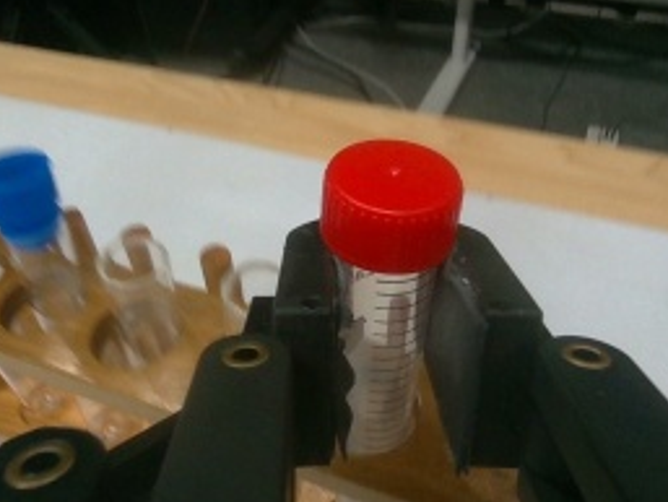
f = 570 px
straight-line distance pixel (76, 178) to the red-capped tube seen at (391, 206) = 0.30 meters
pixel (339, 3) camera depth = 2.00 meters
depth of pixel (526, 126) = 1.43 meters
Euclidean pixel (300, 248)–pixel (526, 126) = 1.47 meters
